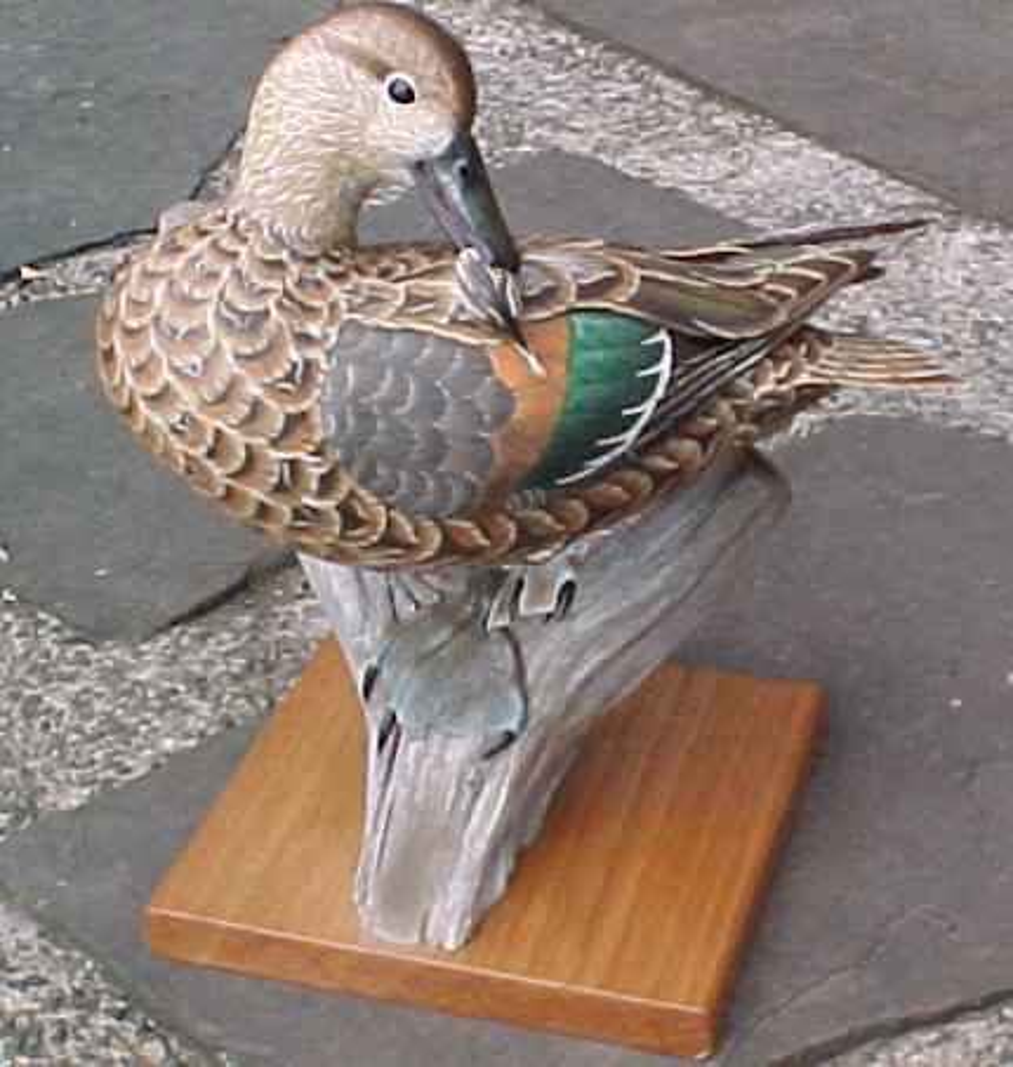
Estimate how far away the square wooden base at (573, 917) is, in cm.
128.2
